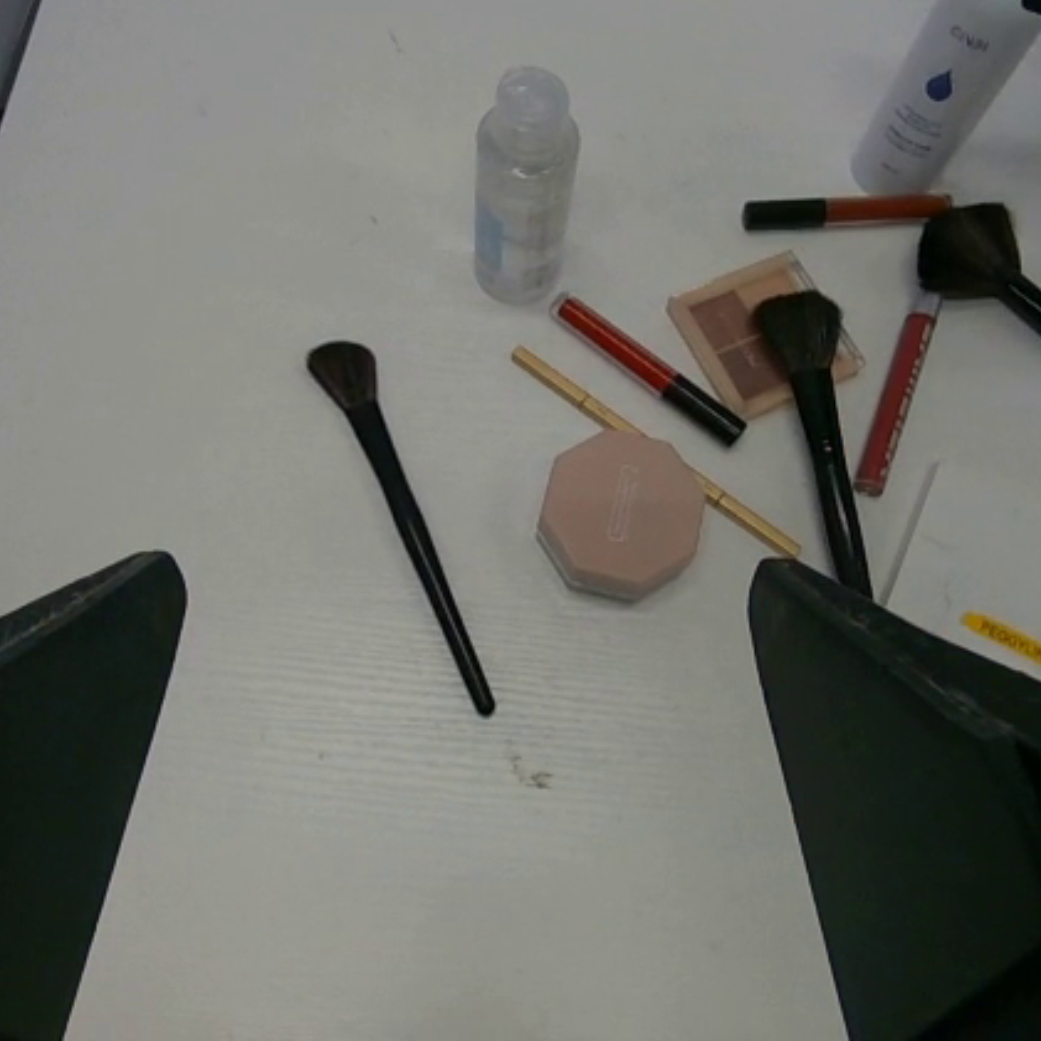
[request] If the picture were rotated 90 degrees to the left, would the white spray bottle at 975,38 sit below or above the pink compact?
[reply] above
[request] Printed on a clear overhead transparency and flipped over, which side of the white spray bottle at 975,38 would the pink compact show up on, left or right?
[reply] right
